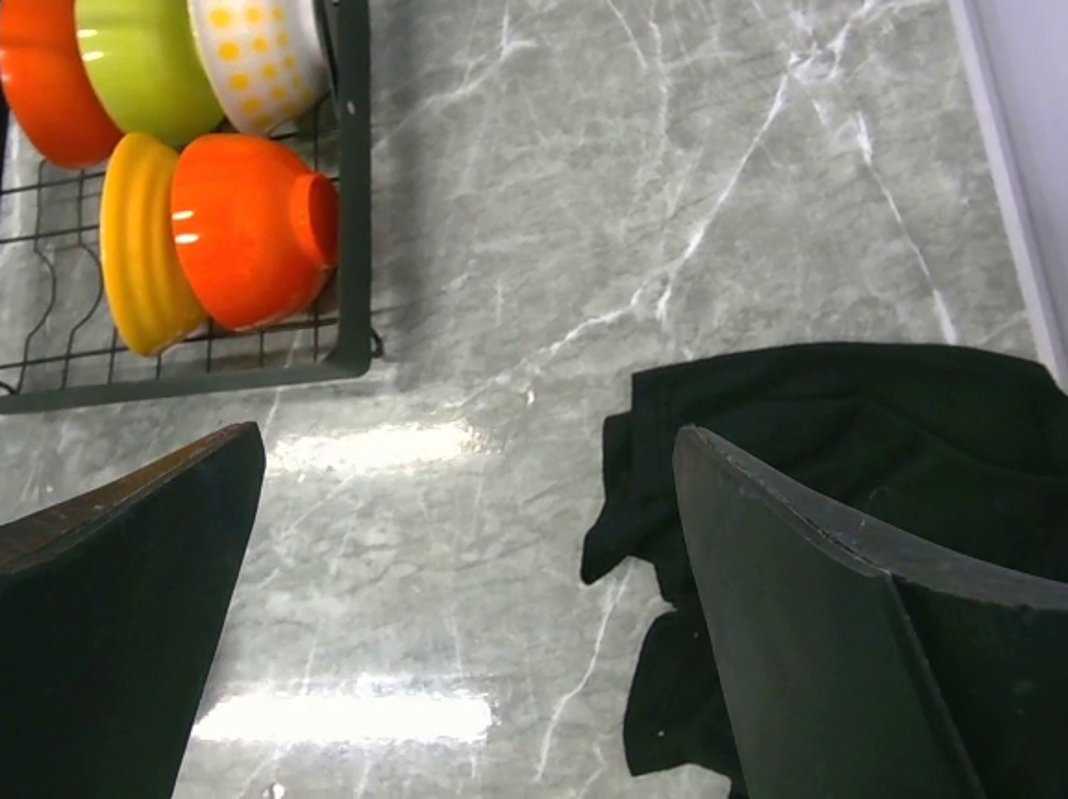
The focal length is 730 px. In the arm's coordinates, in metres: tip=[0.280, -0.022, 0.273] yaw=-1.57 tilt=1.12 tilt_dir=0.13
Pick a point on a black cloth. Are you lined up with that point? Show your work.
Black cloth: at (939, 439)
Where the gripper would land if it went straight down: (601, 490)
Error right in the image ≈ 0.162 m
Error up in the image ≈ 0.022 m
Image right, in the arm's axes = (cos(yaw), sin(yaw)) = (cos(-1.57), sin(-1.57)) = (0.001, -1.000)
Image up, in the arm's axes = (-sin(yaw), cos(yaw)) = (1.000, 0.001)
Move = error right × image right + error up × image up = 0.162 × (0.001, -1.000) + 0.022 × (1.000, 0.001) = (0.022, -0.162) m
Target = tip + move = (0.280, -0.022) + (0.022, -0.162) = (0.302, -0.184) m
Length of the move = √(0.022² + (-0.162)²) = 0.163 m
Lined up (within 0.02 m)? 0.163 ≥ 0.02, so no
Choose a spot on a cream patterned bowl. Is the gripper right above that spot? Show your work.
Cream patterned bowl: at (250, 2)
Where the gripper would land if it went straight down: (601, 490)
Error right in the image ≈ -0.167 m
Error up in the image ≈ 0.251 m
Image right, in the arm's axes = (cos(yaw), sin(yaw)) = (cos(-1.57), sin(-1.57)) = (0.001, -1.000)
Image up, in the arm's axes = (-sin(yaw), cos(yaw)) = (1.000, 0.001)
Move = error right × image right + error up × image up = -0.167 × (0.001, -1.000) + 0.251 × (1.000, 0.001) = (0.251, 0.167) m
Target = tip + move = (0.280, -0.022) + (0.251, 0.167) = (0.531, 0.145) m
Length of the move = √(0.251² + 0.167²) = 0.301 m
Lined up (within 0.02 m)? 0.301 ≥ 0.02, so no
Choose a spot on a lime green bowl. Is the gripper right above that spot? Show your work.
Lime green bowl: at (145, 69)
Where the gripper would land if it went straight down: (601, 490)
Error right in the image ≈ -0.242 m
Error up in the image ≈ 0.232 m
Image right, in the arm's axes = (cos(yaw), sin(yaw)) = (cos(-1.57), sin(-1.57)) = (0.001, -1.000)
Image up, in the arm's axes = (-sin(yaw), cos(yaw)) = (1.000, 0.001)
Move = error right × image right + error up × image up = -0.242 × (0.001, -1.000) + 0.232 × (1.000, 0.001) = (0.232, 0.242) m
Target = tip + move = (0.280, -0.022) + (0.232, 0.242) = (0.512, 0.220) m
Length of the move = √(0.232² + 0.242²) = 0.335 m
Lined up (within 0.02 m)? 0.335 ≥ 0.02, so no
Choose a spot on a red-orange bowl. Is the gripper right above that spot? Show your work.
Red-orange bowl: at (54, 104)
Where the gripper would land if it went straight down: (601, 490)
Error right in the image ≈ -0.306 m
Error up in the image ≈ 0.221 m
Image right, in the arm's axes = (cos(yaw), sin(yaw)) = (cos(-1.57), sin(-1.57)) = (0.001, -1.000)
Image up, in the arm's axes = (-sin(yaw), cos(yaw)) = (1.000, 0.001)
Move = error right × image right + error up × image up = -0.306 × (0.001, -1.000) + 0.221 × (1.000, 0.001) = (0.221, 0.306) m
Target = tip + move = (0.280, -0.022) + (0.221, 0.306) = (0.501, 0.284) m
Length of the move = √(0.221² + 0.306²) = 0.377 m
Lined up (within 0.02 m)? 0.377 ≥ 0.02, so no
